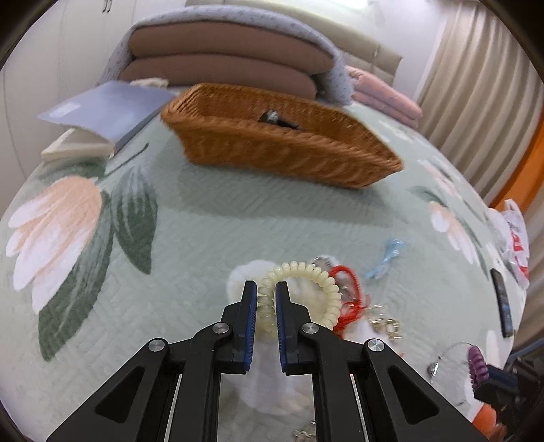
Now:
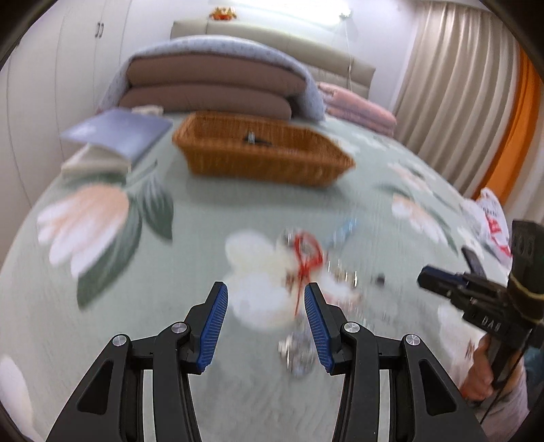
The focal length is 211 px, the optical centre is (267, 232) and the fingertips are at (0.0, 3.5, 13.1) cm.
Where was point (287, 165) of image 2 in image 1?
[319, 157]
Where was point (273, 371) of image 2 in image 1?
out of view
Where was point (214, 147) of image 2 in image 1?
[220, 126]
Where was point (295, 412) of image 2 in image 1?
out of view
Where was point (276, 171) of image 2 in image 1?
[303, 164]
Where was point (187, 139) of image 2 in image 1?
[183, 114]
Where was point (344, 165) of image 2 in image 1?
[390, 161]
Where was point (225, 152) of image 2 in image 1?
[236, 135]
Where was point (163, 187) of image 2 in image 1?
[147, 181]
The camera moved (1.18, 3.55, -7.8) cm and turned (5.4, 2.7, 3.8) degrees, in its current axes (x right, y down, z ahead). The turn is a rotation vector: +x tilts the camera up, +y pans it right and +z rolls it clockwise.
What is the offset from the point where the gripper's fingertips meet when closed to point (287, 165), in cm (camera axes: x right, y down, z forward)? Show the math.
Same point in image 1: (319, 157)
Lens distortion: too large to triangulate
Depth ≈ 29.1 cm
Right of the camera ≈ 2.8 cm
Down from the camera ≈ -9.6 cm
Offset = (right, down, depth) - fingertips = (2.8, -9.6, 29.1) - (0.0, 3.5, 13.1) = (2.8, -13.1, 16.0) cm
Is that point where the fingertips would close? no
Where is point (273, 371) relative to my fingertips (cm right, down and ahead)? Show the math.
Same point in image 1: out of view, so can't triangulate
Depth ≈ 13.4 cm
Right of the camera ≈ 0.4 cm
Down from the camera ≈ 10.5 cm
Offset = (right, down, depth) - fingertips = (0.4, 10.5, 13.4) - (0.0, 3.5, 13.1) = (0.4, 7.0, 0.3) cm
Is that point where the fingertips would close? no
